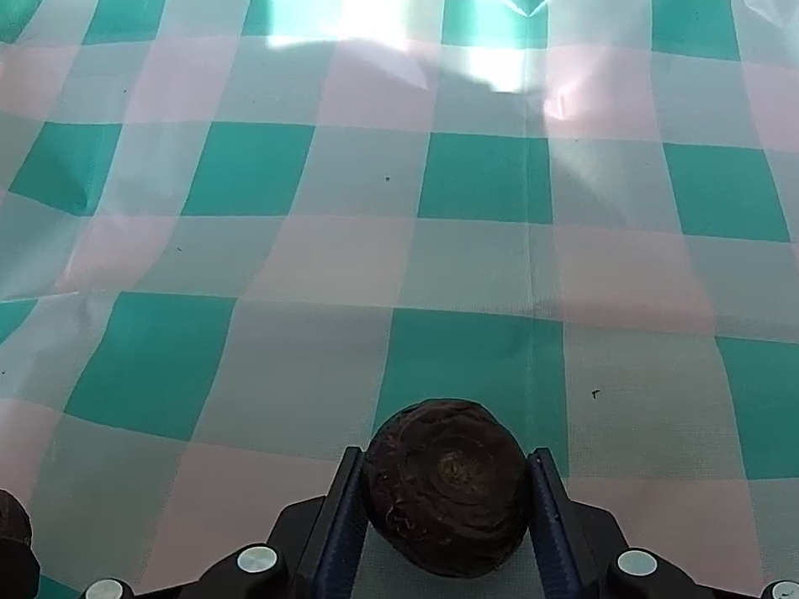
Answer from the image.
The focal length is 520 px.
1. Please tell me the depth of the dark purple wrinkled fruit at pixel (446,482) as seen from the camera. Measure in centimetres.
10.6 centimetres
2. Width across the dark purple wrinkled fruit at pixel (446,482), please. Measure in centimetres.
4.0 centimetres
